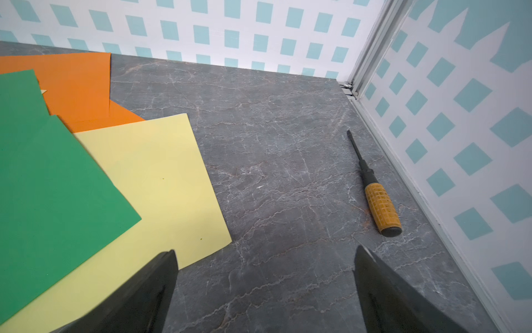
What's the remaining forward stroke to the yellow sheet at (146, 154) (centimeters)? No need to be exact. 14 centimeters
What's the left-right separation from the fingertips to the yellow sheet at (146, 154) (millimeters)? 139 millimeters to the left
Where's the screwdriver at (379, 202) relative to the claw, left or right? right
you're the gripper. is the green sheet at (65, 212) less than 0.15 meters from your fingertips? no
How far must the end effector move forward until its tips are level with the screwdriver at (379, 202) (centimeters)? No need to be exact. 11 centimeters
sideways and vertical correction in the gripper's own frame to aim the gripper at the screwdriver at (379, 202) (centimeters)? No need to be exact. 13 centimeters to the right / 5 centimeters down
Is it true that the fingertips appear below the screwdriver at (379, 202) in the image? yes
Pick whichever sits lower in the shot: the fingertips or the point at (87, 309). the point at (87, 309)
